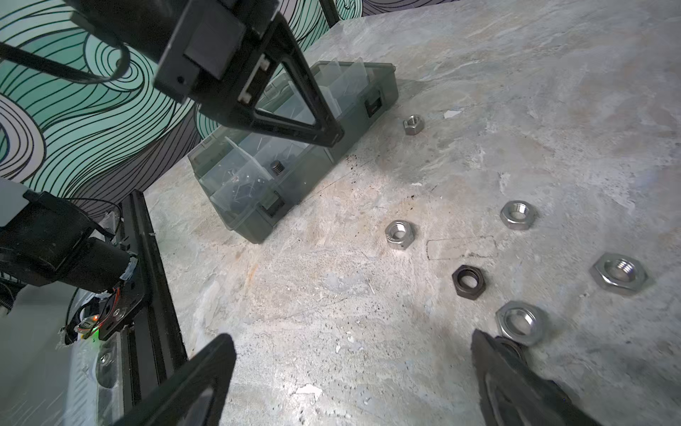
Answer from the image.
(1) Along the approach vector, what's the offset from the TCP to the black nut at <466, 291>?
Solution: 6.7 cm
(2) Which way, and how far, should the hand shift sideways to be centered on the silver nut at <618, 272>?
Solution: 17.1 cm to the right
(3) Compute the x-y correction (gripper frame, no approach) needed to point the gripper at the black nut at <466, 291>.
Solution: 8.6 cm to the right, 4.0 cm down
